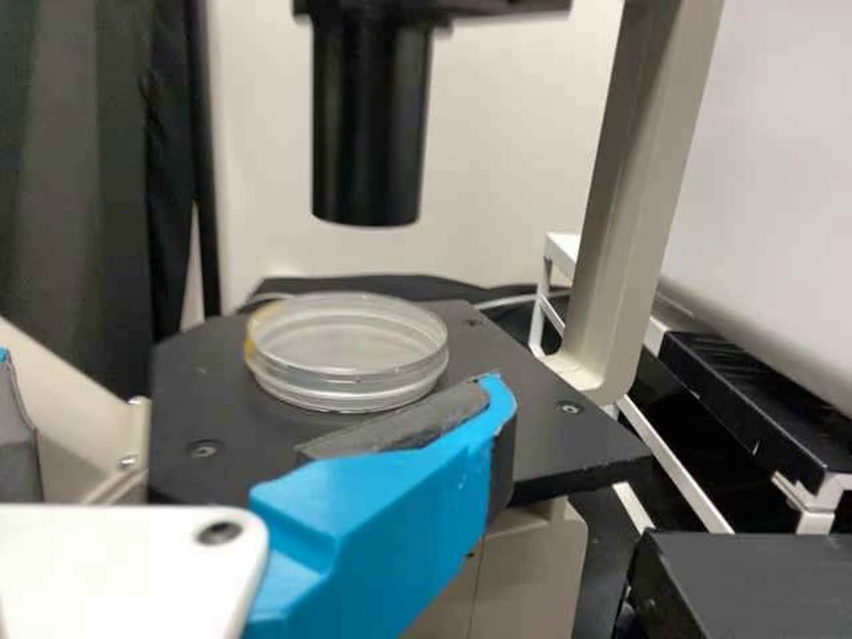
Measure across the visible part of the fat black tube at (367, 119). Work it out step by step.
True size ~ 4.2 cm
Opposite edges: (313, 119), (425, 119)
Apparent size = 425 - 313 = 112 px
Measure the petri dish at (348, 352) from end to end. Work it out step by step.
True size ~ 9.1 cm
Opposite edges: (245, 352), (447, 352)
Apparent size = 447 - 245 = 202 px
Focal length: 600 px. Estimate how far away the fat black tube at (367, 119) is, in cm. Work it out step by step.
Depth = focal length * true size / apparent size = 600 * 4.2 / 112 = 22.5 cm
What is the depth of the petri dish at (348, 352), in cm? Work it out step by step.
Depth = focal length * true size / apparent size = 600 * 9.1 / 202 = 27.0 cm
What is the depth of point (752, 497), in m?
0.356
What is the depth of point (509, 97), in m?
0.910
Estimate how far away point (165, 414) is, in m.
0.249
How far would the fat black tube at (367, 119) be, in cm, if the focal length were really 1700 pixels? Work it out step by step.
Depth = focal length * true size / apparent size = 1700 * 4.2 / 112 = 63.8 cm
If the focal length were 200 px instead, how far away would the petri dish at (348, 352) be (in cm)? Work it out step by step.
Depth = focal length * true size / apparent size = 200 * 9.1 / 202 = 9.0 cm
